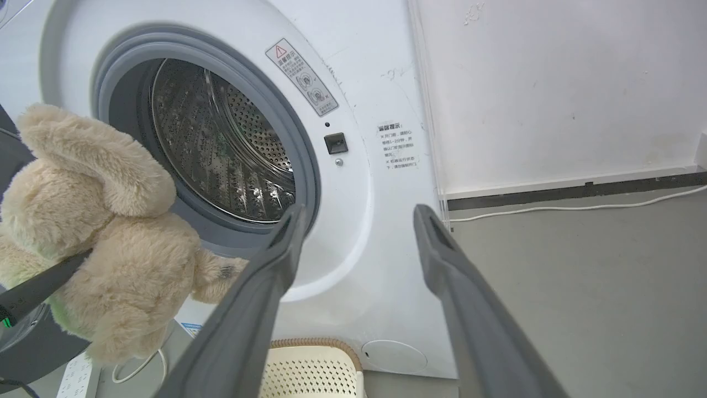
| the surface at column 542, row 271 distance to camera | 61.2 centimetres |
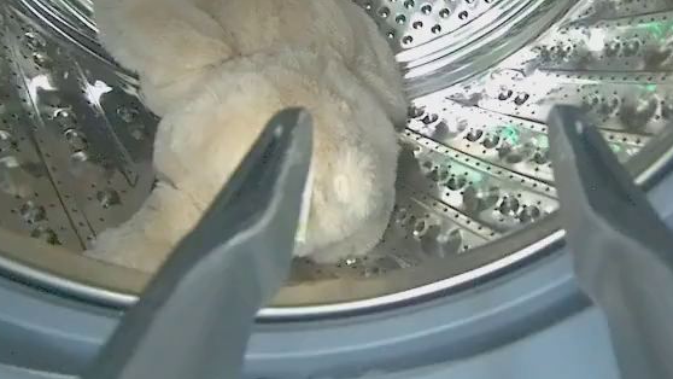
| the surface at column 278, row 92 distance to camera | 30.9 centimetres |
